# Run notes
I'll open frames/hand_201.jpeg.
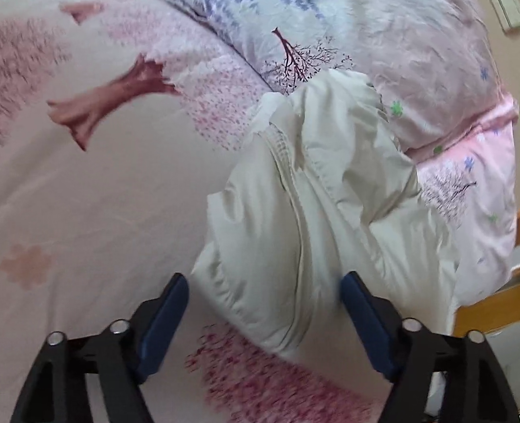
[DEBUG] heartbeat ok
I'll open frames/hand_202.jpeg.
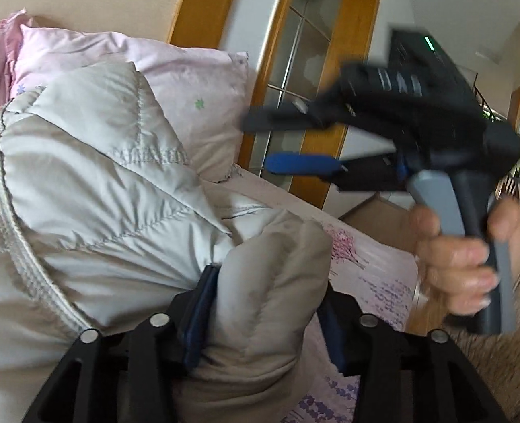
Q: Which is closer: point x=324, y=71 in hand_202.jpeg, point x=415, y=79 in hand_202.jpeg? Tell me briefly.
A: point x=415, y=79 in hand_202.jpeg
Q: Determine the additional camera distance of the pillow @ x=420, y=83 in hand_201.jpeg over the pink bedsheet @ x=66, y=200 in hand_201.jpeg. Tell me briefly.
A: Estimated 153 millimetres.
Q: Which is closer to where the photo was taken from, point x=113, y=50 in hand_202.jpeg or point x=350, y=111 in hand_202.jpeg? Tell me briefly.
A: Point x=350, y=111 in hand_202.jpeg is closer to the camera.
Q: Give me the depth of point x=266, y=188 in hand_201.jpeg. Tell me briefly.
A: 98 millimetres from the camera.
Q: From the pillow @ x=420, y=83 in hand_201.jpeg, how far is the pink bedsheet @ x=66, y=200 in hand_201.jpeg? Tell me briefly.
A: roughly 373 millimetres
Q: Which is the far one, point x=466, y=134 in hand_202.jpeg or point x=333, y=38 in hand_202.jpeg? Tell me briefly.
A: Point x=333, y=38 in hand_202.jpeg lies farther out.
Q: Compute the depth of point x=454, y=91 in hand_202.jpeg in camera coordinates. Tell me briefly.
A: Approximately 73 millimetres.
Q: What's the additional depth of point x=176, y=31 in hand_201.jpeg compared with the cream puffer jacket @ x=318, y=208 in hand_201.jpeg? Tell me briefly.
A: Something like 67 millimetres.
